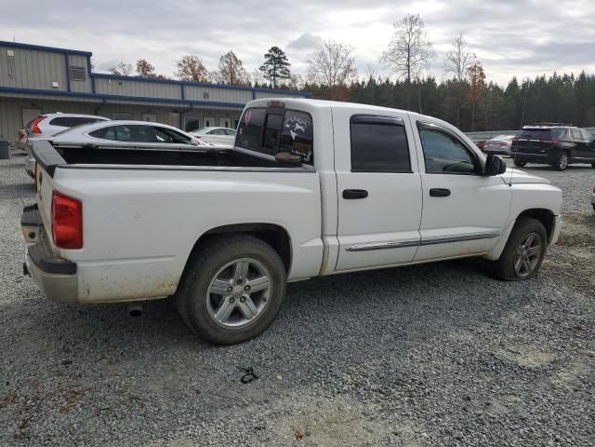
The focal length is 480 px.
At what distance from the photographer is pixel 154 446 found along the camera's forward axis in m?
2.57

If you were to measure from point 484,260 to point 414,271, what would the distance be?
0.80 metres

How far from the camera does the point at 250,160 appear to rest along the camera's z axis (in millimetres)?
4859

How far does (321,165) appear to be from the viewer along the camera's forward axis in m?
3.90

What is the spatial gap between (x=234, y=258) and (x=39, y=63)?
2798cm

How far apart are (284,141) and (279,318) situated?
159cm

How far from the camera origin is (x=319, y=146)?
3943 mm

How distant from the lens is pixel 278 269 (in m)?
3.76

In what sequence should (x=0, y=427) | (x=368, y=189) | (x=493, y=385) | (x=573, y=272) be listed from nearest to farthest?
(x=0, y=427) → (x=493, y=385) → (x=368, y=189) → (x=573, y=272)

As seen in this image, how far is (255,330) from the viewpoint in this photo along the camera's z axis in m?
3.77

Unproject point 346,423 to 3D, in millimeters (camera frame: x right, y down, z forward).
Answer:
(284, 1162, 2820)

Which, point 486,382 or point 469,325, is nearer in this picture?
point 486,382

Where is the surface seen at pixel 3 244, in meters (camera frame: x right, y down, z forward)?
(-3.87, 0.28, 6.37)

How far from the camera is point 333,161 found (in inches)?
155

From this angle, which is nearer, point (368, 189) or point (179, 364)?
point (179, 364)

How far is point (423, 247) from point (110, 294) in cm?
278

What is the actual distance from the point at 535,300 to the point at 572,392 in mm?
1830

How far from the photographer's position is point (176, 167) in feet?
10.8

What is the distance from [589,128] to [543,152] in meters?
28.9

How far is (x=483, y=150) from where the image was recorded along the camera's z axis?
2805 centimetres

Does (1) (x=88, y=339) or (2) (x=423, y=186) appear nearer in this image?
(1) (x=88, y=339)

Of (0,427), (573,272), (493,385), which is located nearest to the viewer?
(0,427)

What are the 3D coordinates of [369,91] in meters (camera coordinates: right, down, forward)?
(11.09, -20.25, 74.50)
